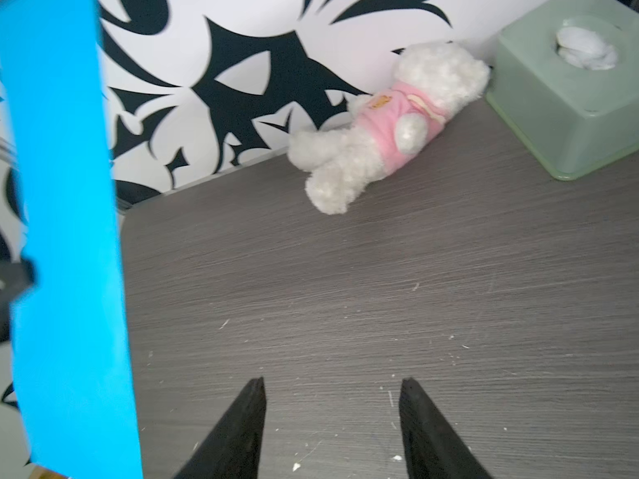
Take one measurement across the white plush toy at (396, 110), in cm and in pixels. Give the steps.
True size ≈ 27.2 cm
Opposite edges: (305, 183), (469, 53)
Apparent size = √((469 - 305)² + (183 - 53)²) = 209 px
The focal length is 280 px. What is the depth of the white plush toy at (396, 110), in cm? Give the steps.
Depth = focal length · true size / apparent size = 280 · 27.2 / 209 = 36.4 cm
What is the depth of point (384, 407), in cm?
34.4
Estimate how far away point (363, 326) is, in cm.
39.2
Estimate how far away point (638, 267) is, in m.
0.29
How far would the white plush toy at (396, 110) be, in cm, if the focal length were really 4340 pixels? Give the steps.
Depth = focal length · true size / apparent size = 4340 · 27.2 / 209 = 564.8 cm
